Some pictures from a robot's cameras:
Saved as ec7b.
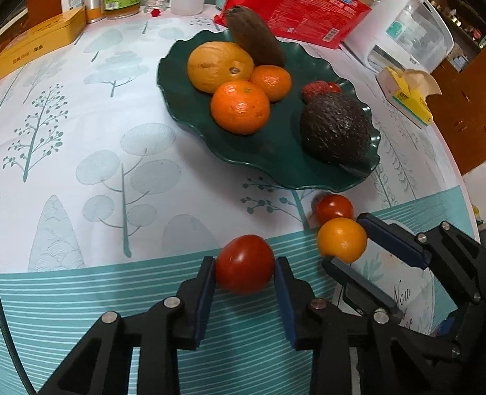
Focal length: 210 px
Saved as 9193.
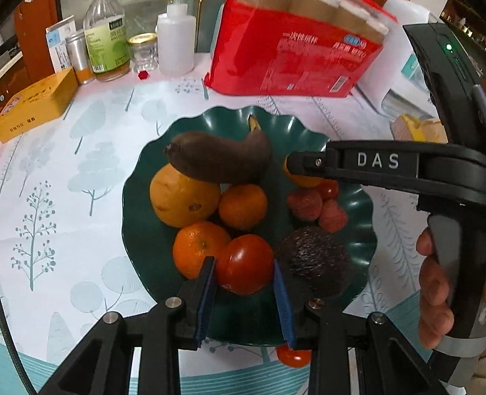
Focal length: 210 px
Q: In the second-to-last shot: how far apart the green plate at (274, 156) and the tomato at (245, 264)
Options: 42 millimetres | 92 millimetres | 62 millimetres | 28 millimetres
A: 92 millimetres
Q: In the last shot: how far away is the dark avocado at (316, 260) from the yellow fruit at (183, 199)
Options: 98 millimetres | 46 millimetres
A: 98 millimetres
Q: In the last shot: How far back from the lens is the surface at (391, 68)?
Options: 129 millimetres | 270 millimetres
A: 270 millimetres
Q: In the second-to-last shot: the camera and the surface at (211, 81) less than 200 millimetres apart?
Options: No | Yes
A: Yes
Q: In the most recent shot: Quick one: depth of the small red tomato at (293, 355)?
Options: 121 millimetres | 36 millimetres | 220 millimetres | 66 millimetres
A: 121 millimetres
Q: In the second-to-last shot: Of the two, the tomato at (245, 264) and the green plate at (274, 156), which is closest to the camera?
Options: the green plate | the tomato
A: the tomato
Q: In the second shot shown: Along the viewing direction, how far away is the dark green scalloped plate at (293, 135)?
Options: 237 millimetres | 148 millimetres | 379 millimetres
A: 237 millimetres
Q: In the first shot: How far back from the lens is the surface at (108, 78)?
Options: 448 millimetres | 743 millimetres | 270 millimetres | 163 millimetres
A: 163 millimetres
